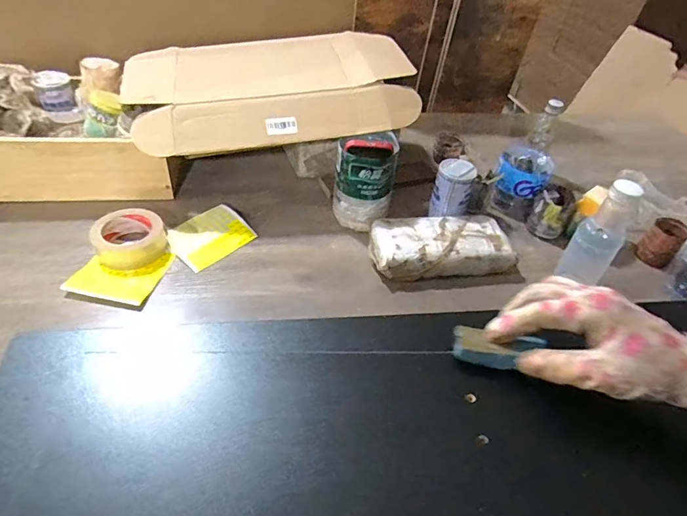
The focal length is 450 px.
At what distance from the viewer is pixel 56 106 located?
0.891 metres

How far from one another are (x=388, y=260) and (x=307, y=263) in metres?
0.143

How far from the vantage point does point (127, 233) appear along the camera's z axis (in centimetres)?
78.4

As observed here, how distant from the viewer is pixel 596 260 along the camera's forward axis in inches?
28.19

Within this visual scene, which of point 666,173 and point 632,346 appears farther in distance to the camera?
point 666,173

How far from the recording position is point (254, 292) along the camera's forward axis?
700 mm

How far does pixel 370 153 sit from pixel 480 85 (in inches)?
26.60

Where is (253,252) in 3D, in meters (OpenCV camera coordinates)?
(-0.156, -0.010, 0.776)

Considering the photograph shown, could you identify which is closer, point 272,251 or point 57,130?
point 272,251

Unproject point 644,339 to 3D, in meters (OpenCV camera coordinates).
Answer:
(0.197, 0.053, 0.295)

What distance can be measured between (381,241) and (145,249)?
387 millimetres

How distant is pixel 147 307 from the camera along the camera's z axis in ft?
2.170

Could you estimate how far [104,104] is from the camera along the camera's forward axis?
0.780 metres

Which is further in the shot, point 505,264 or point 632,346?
point 505,264

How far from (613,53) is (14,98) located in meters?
1.793

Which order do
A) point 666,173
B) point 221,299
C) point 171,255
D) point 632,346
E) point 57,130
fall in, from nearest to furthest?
point 632,346 < point 221,299 < point 171,255 < point 57,130 < point 666,173

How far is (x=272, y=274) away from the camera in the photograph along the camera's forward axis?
74.0 centimetres

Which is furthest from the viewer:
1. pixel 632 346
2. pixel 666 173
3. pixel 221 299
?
pixel 666 173

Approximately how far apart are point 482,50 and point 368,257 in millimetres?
734

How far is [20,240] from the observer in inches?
29.13

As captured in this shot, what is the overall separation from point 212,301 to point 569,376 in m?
0.511

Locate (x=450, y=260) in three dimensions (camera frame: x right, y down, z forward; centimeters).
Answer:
(17.5, 0.5, 73.1)

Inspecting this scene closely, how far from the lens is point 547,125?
0.958 metres
